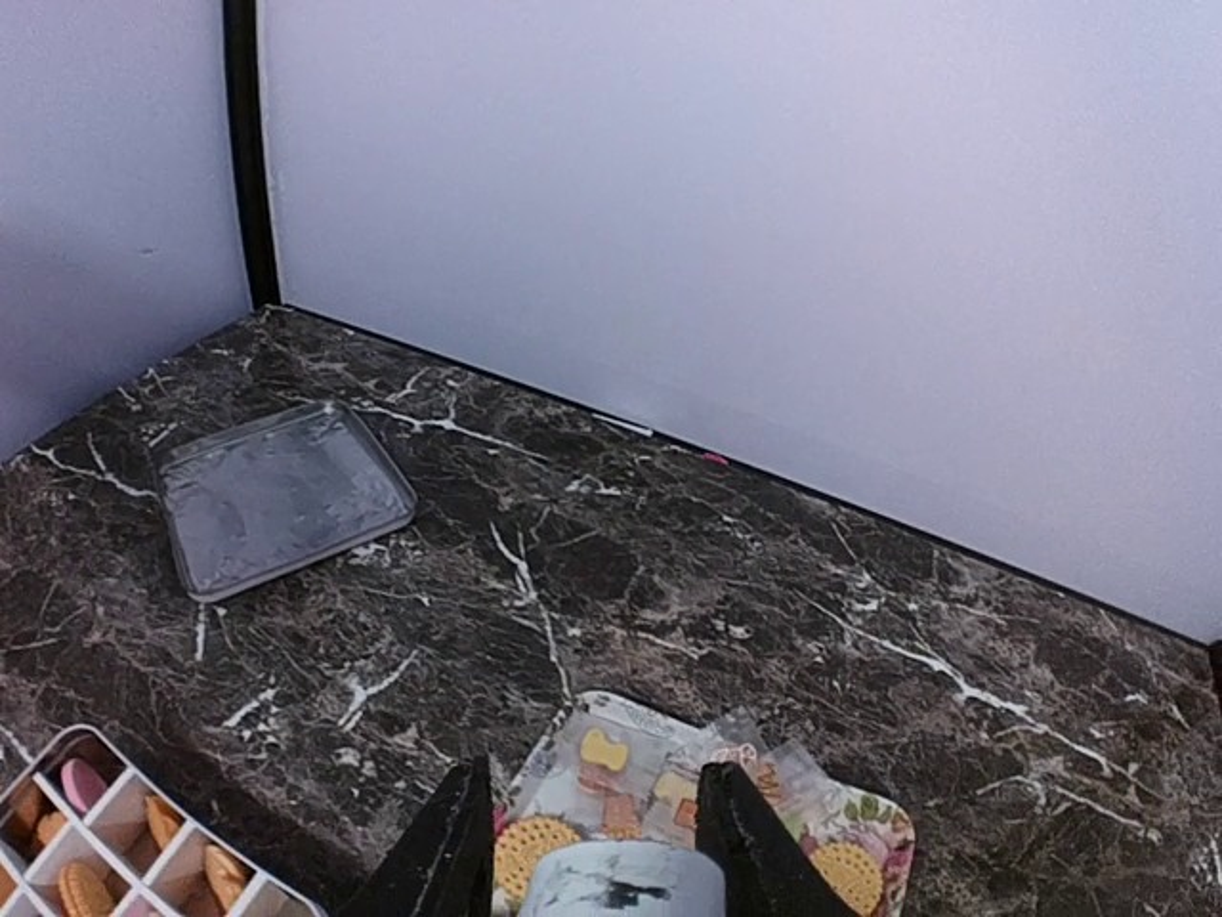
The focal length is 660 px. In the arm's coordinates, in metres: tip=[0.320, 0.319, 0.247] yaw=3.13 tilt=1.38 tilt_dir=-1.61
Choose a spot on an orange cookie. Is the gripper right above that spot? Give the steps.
Orange cookie: at (226, 874)
Where the gripper would land: below the image
Error right in the image ≈ -0.145 m
Error up in the image ≈ 0.023 m
Image right, in the arm's axes = (cos(yaw), sin(yaw)) = (cos(3.13), sin(3.13)) = (-1.000, 0.012)
Image up, in the arm's axes = (-sin(yaw), cos(yaw)) = (-0.012, -1.000)
Move = error right * image right + error up * image up = -0.145 * (-1.000, 0.012) + 0.023 * (-0.012, -1.000) = (0.145, -0.025) m
Target = tip + move = (0.320, 0.319) + (0.145, -0.025) = (0.465, 0.294) m
Distance to move = sqrt(0.145^2 + (-0.025)^2) = 0.147 m
Lined up (within 0.02 m)? 0.147 >= 0.02, so no
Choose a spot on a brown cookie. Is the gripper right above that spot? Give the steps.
Brown cookie: at (163, 820)
Where the gripper would land: below the image
Error right in the image ≈ -0.185 m
Error up in the image ≈ 0.041 m
Image right, in the arm's axes = (cos(yaw), sin(yaw)) = (cos(3.13), sin(3.13)) = (-1.000, 0.012)
Image up, in the arm's axes = (-sin(yaw), cos(yaw)) = (-0.012, -1.000)
Move = error right * image right + error up * image up = -0.185 * (-1.000, 0.012) + 0.041 * (-0.012, -1.000) = (0.185, -0.043) m
Target = tip + move = (0.320, 0.319) + (0.185, -0.043) = (0.505, 0.276) m
Distance to move = sqrt(0.185^2 + (-0.043)^2) = 0.190 m
Lined up (within 0.02 m)? 0.190 >= 0.02, so no
